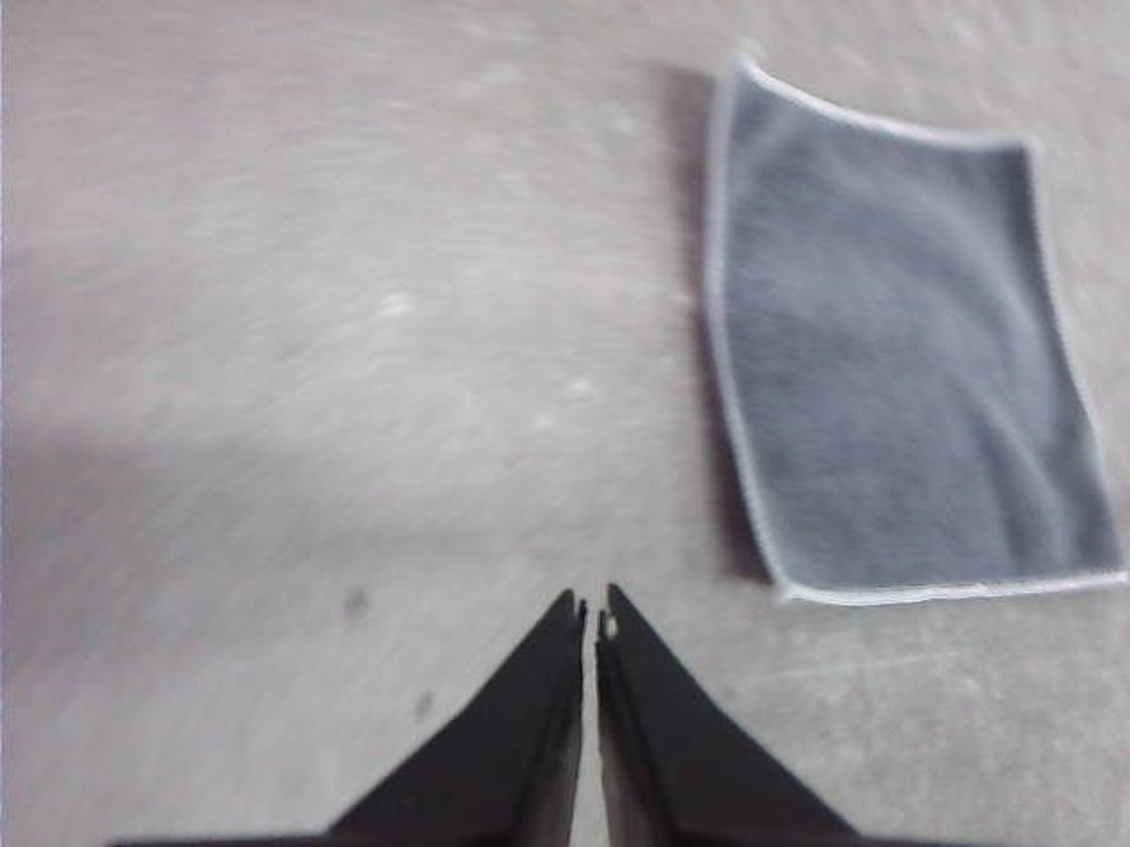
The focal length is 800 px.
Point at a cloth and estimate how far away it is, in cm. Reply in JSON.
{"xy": [908, 422], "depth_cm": 37.2}
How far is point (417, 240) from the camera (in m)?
0.31
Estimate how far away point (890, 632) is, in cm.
33.5
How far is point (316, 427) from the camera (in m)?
0.27
